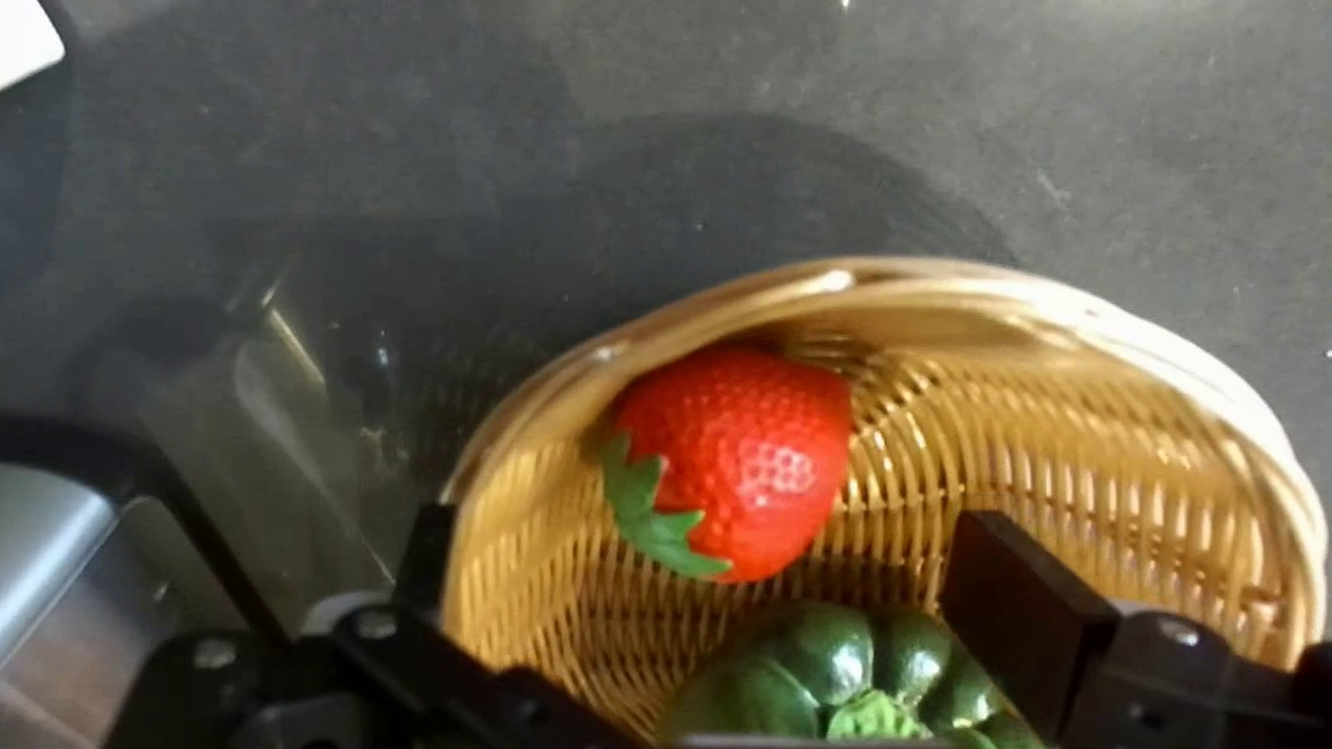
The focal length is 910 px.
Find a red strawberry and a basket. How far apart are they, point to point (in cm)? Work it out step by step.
Red strawberry: pixel (750, 459), depth ~ 16.2 cm
Basket: pixel (1038, 435), depth ~ 17.3 cm
Difference in the image plane ~ 5.8 cm
Depth difference = 17.3 - 16.2 = 1.1 cm
Distance = sqrt(difference in the image plane**2 + depth difference**2) = sqrt(5.8**2 + 1.1**2) = 5.9 cm
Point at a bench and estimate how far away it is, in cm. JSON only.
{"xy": [443, 124], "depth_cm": 17.7}
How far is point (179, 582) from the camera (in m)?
0.211
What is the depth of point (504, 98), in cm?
17.3
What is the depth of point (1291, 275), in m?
0.173
